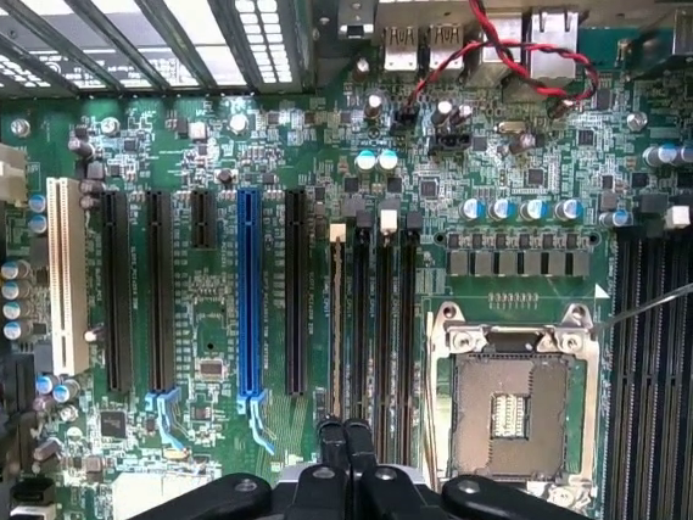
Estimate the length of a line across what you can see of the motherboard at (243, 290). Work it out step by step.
Real size ≈ 26.9 cm
Opposite edges: (7, 303), (614, 272)
Apparent size = sqrt((614 - 7)^2 + (303 - 272)^2) = 608 px
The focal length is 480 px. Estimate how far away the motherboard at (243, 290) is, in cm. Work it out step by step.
Distance from the camera = focal length * real size / apparent size = 480 * 26.9 / 608 = 21.2 cm
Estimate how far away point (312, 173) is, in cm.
21.1
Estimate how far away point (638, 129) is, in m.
0.202
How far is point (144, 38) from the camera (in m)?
0.161
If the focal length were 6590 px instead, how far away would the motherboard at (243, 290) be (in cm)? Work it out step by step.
Distance from the camera = focal length * real size / apparent size = 6590 * 26.9 / 608 = 291.6 cm
